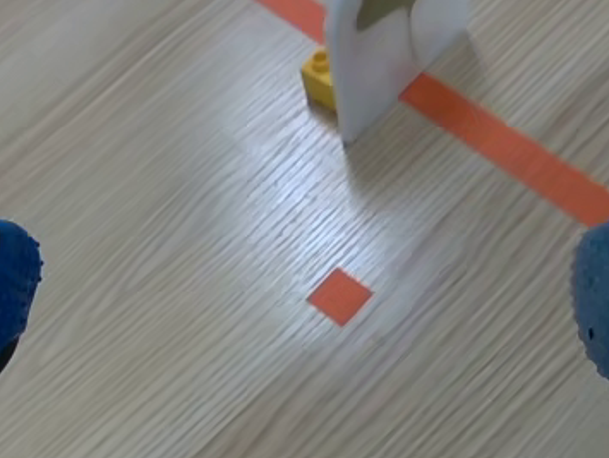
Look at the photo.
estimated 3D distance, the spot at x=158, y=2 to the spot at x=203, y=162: 11.7 centimetres
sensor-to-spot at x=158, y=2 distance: 38.0 centimetres
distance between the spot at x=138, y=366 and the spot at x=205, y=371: 3.0 centimetres
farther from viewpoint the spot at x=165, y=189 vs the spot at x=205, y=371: the spot at x=165, y=189
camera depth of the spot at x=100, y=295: 30.0 centimetres
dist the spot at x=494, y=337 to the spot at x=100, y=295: 17.0 centimetres
